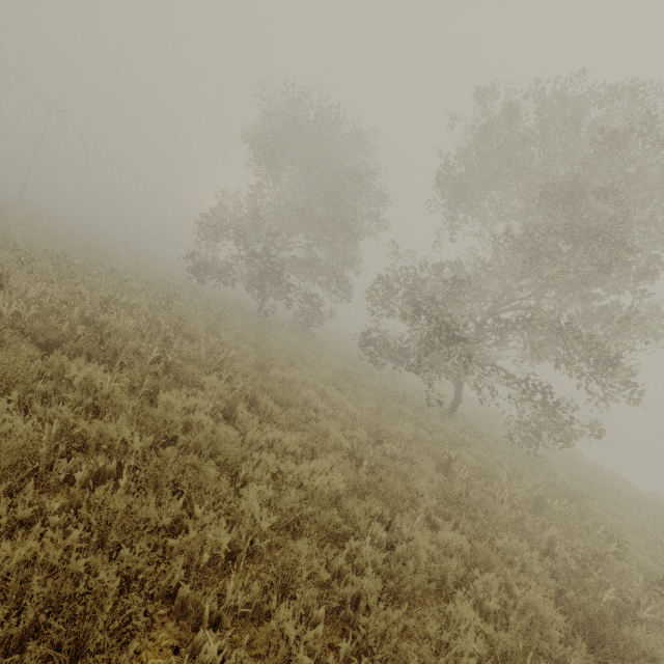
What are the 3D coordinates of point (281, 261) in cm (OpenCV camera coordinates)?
(-285, -397, 1881)

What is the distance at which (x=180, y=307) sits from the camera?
527 inches

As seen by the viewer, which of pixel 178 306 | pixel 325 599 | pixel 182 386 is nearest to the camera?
pixel 325 599

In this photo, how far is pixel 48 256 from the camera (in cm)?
1372

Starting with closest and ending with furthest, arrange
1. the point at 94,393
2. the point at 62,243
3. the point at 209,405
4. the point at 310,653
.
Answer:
the point at 310,653 < the point at 94,393 < the point at 209,405 < the point at 62,243

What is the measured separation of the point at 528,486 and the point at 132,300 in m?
13.3

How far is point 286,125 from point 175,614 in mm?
21914

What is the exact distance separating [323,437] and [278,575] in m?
3.70

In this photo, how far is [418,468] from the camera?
714cm

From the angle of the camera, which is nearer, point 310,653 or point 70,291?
point 310,653

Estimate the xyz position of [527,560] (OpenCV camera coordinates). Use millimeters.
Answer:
(2927, 3424, 4969)

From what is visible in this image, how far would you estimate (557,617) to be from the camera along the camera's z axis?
12.7 ft

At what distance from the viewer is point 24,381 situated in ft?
14.7

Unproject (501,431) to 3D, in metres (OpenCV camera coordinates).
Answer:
(8.66, 5.06, 16.95)

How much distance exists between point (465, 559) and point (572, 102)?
14387 millimetres

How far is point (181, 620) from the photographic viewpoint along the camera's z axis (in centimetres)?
278

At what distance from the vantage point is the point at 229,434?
527cm

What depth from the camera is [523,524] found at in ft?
20.4

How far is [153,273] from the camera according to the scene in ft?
70.8

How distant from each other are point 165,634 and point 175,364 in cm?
455

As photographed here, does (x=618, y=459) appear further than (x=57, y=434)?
Yes

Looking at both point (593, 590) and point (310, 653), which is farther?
point (593, 590)

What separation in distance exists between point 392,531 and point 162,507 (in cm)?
329
